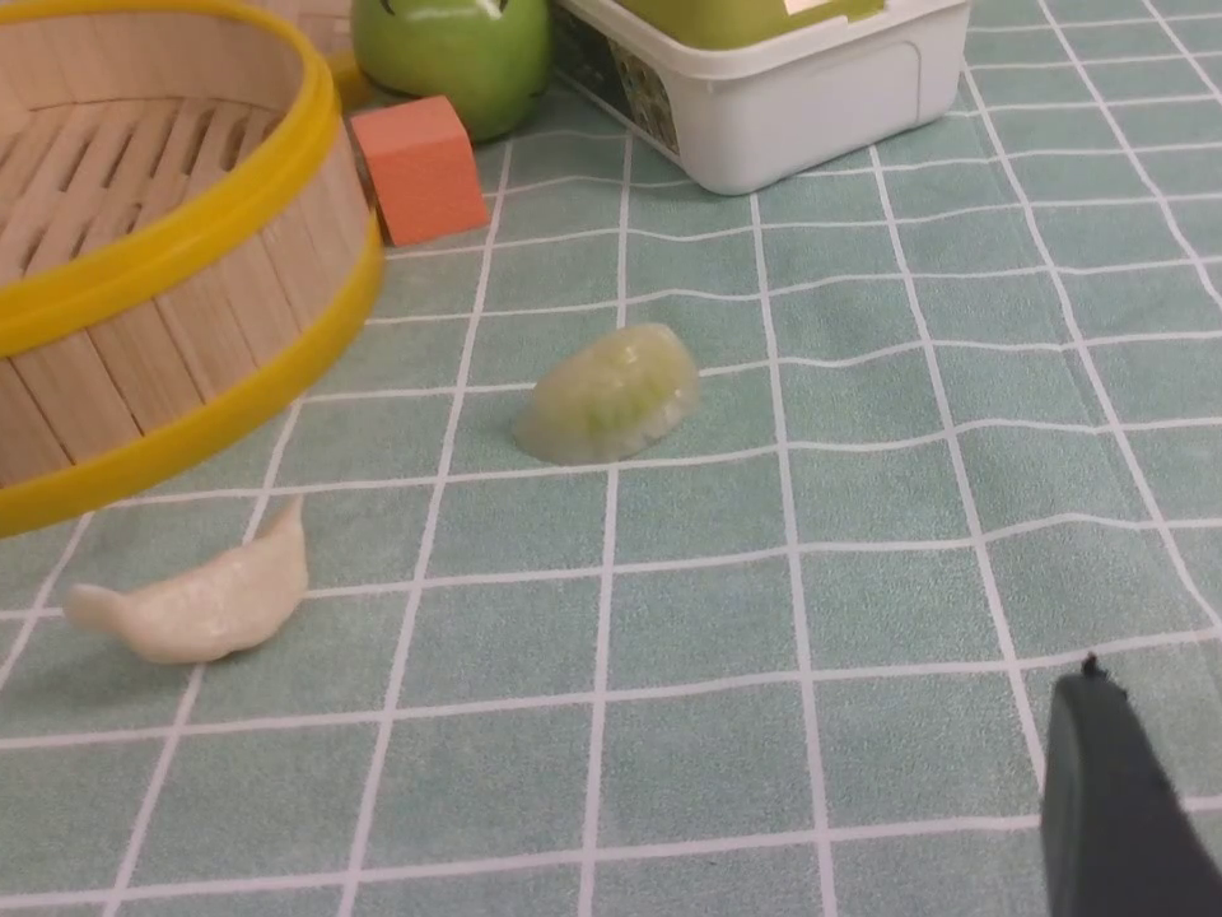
What is the maximum extent of the glossy pale dumpling at (614, 399)? Roughly is fine. Say it as you would aloud. -> five centimetres
open gripper how much for the glossy pale dumpling at (614, 399)? Roughly is fine. Say it as you would aloud. -> three centimetres
